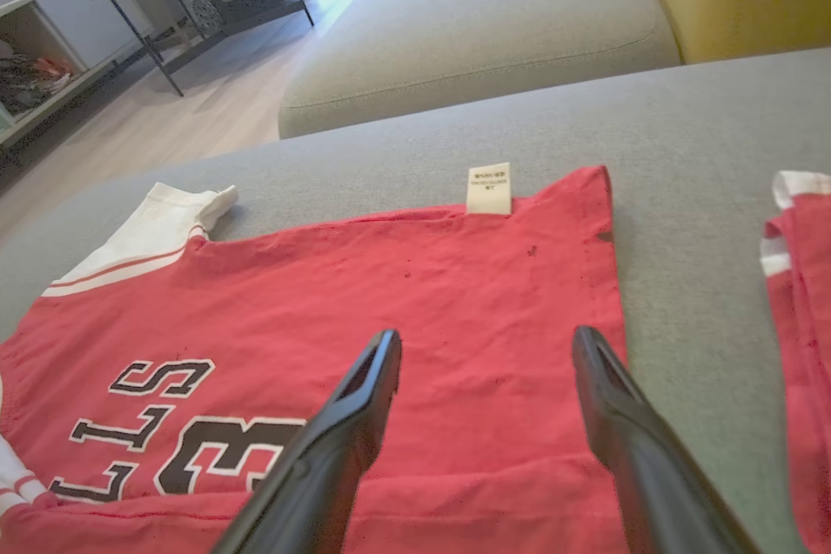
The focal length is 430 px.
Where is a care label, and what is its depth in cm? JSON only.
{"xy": [488, 178], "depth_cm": 25.8}
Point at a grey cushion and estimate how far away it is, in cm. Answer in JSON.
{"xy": [465, 28], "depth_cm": 55.1}
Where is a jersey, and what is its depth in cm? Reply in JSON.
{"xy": [178, 352], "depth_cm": 24.4}
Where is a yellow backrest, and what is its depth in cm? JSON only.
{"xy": [751, 4], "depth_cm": 41.5}
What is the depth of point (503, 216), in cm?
24.6
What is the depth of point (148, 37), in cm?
231.0
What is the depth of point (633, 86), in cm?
34.0
